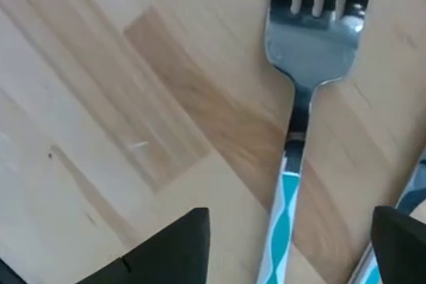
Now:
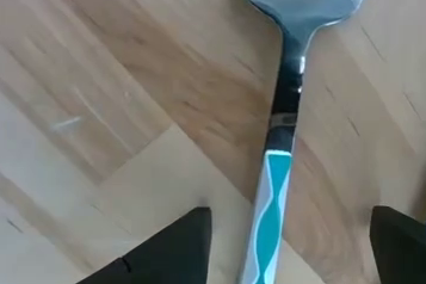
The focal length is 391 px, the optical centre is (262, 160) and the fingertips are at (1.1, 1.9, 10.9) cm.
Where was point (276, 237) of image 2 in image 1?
[287, 241]
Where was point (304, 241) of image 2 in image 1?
[311, 247]
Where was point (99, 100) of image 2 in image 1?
[162, 130]
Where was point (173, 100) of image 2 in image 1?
[215, 132]
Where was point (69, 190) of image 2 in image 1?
[134, 195]
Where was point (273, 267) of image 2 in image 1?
[284, 265]
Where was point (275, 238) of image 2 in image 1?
[285, 241]
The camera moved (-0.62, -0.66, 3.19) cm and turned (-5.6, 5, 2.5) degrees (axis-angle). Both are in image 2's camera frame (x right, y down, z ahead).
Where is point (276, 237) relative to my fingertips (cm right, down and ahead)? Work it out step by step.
Same point in image 1: (287, 241)
Lens distortion: small
Corrected for the turn = (287, 241) rotated by (5.6, -5, -2.5) degrees = (255, 201)
Parallax in y = 201 - 237 = -36 px
Pixels from centre = 201 - 160 = 41 px
Depth = (focal length · move down - pixels from centre · move ahead) / parallax = (391 · (-0.66) - 41 · 3.19) / (-36) = (-258.06 - 130.79) / (-36) = -388.85 / (-36) = 10.8 cm
Right of the camera = (x - centre x) · depth / focal length = (276 - 262) · 10.8 / 391 = 0.4 cm
Down from the camera = (y - centre y) · depth / focal length = (237 - 160) · 10.8 / 391 = 2.1 cm
From the fingertips = (right, down, depth) - fingertips = (0.4, 2.1, 10.8) - (1.1, 1.9, 10.9) = (-0.7, 0.2, -0.1) cm
Would the fingertips close on that exact spot? yes
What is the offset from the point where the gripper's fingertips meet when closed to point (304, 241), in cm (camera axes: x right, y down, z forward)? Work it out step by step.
Same point in image 1: (311, 247)
Lens distortion: small
Corrected for the turn = (311, 247) rotated by (5.6, -5, -2.5) degrees = (279, 206)
Parallax in y = 206 - 241 = -35 px
Pixels from centre = 206 - 160 = 46 px
Depth = (focal length · move down - pixels from centre · move ahead) / parallax = (391 · (-0.66) - 46 · 3.19) / (-35) = (-258.06 - 146.74) / (-35) = -404.8 / (-35) = 11.6 cm
Right of the camera = (x - centre x) · depth / focal length = (304 - 262) · 11.6 / 391 = 1.2 cm
Down from the camera = (y - centre y) · depth / focal length = (241 - 160) · 11.6 / 391 = 2.4 cm
From the fingertips = (right, down, depth) - fingertips = (1.2, 2.4, 11.6) - (1.1, 1.9, 10.9) = (0.1, 0.5, 0.7) cm
Would the fingertips close on that exact spot? yes
